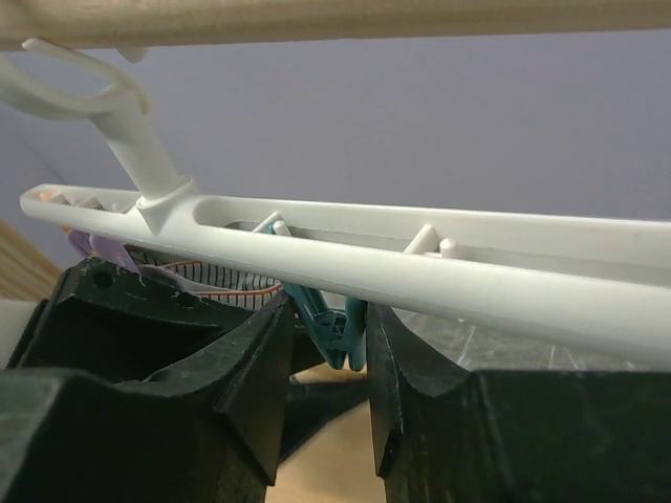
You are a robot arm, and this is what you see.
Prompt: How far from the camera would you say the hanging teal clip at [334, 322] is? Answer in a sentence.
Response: Looking through the camera, the hanging teal clip at [334, 322] is about 5.6 inches away.

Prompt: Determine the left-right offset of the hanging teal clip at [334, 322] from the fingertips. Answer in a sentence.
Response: The left/right gap between the gripper fingers and the hanging teal clip at [334, 322] measures 0.1 inches to the right.

